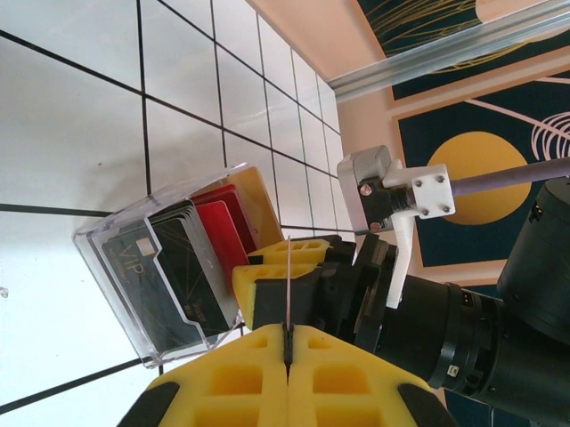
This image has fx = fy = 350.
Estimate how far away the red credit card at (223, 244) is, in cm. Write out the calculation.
Physical size ≈ 2.0 cm
Edge pixels: (213, 249), (240, 238)
Size in pixels = √((240 - 213)² + (249 - 238)²) = 29 px
Depth = focal length · physical size / size in pixels = 350 · 2.0 / 29 = 24.1 cm
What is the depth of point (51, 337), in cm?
19.3
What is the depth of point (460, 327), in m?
0.19
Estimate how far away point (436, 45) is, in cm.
67.9
